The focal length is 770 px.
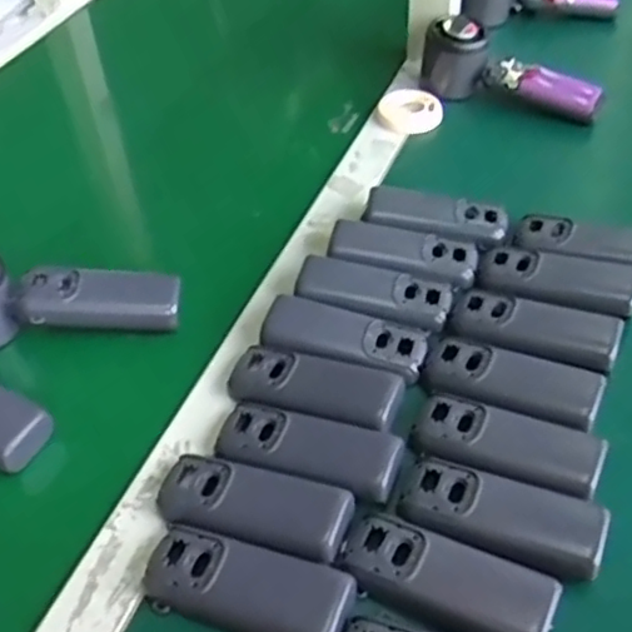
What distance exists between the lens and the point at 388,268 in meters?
0.531

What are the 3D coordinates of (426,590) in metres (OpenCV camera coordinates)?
(0.054, 0.134, 0.371)

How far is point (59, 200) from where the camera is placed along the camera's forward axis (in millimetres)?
965

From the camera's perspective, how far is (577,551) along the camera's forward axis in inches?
15.00

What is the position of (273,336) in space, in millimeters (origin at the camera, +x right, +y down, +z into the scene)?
(-27, 13, 492)

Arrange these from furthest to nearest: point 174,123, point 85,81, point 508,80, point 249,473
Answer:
point 85,81 > point 174,123 > point 508,80 > point 249,473

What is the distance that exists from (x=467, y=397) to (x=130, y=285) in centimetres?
23.3

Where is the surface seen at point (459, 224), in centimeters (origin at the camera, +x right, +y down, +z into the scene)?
(10.6, -6.7, 56.8)

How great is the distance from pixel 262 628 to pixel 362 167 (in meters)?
0.396

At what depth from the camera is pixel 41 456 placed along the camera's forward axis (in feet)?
1.525

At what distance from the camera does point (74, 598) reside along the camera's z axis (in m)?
0.387

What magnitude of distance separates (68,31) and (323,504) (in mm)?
729

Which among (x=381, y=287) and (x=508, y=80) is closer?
(x=381, y=287)

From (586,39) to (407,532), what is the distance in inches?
25.16

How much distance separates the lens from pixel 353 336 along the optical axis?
48.5cm

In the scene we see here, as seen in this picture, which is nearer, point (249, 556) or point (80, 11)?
point (249, 556)

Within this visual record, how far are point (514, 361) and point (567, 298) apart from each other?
0.072m

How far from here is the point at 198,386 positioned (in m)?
0.481

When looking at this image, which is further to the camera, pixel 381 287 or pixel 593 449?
pixel 381 287

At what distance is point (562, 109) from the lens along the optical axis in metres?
0.661

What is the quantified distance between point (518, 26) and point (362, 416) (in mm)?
584

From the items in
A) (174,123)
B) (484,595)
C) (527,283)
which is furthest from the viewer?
(174,123)

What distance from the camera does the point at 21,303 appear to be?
499mm
